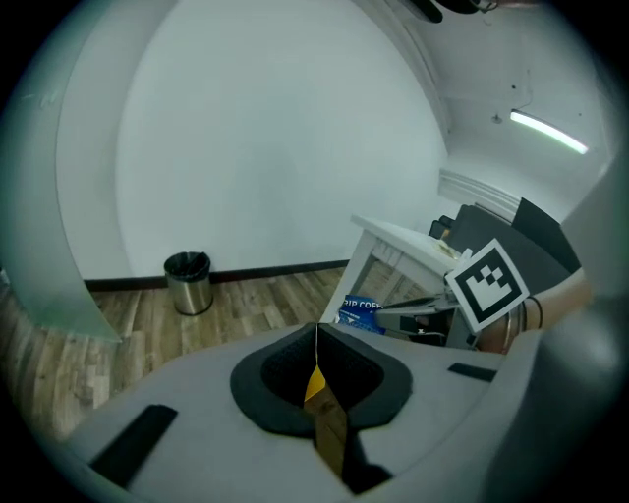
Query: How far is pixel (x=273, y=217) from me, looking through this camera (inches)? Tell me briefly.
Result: 38.3 inches or so.
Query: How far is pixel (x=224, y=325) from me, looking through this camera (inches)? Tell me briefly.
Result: 27.8 inches or so.
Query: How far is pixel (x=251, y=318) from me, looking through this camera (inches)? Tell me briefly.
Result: 31.9 inches or so.
